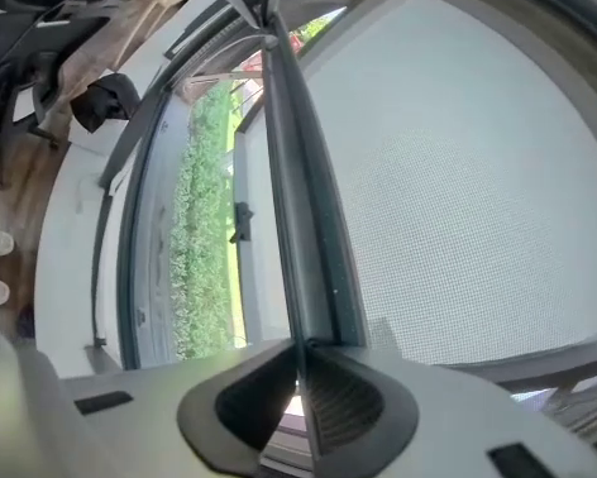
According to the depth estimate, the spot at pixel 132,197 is 34.1 centimeters from the camera.
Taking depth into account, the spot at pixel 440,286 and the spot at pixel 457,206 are 10.9 centimeters apart.
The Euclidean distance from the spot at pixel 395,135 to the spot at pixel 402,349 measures 34.1 centimeters.
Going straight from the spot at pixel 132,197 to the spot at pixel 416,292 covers 56.8 centimeters.
